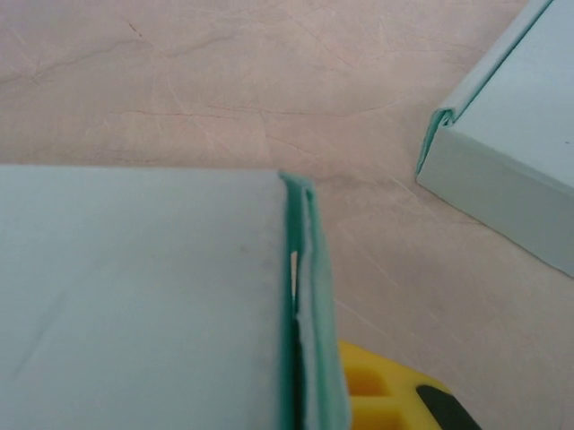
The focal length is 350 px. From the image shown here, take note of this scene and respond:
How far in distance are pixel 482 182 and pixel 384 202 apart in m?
0.039

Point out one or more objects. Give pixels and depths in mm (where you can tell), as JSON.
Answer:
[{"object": "broad panel", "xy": [135, 296]}, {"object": "box", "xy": [511, 152], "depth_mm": 112}]

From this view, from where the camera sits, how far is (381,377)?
66mm

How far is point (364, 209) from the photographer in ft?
0.501

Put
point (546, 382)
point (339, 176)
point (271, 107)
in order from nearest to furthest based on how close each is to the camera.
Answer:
1. point (546, 382)
2. point (339, 176)
3. point (271, 107)

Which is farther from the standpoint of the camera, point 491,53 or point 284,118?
point 284,118

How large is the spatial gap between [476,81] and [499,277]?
0.074 m

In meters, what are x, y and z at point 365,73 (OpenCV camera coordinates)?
(0.044, -0.077, 0.189)

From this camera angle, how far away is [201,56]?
8.18 inches

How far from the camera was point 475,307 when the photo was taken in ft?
0.426

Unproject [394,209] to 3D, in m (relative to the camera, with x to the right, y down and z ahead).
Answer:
(0.048, -0.003, 0.151)

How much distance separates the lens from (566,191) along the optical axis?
4.19 inches

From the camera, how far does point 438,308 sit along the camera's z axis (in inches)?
5.17

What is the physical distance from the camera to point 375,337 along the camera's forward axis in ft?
0.423

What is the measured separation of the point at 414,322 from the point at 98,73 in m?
0.219

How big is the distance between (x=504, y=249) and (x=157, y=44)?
0.219 m

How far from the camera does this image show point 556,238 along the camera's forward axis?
0.122 m

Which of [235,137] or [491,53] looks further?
[235,137]
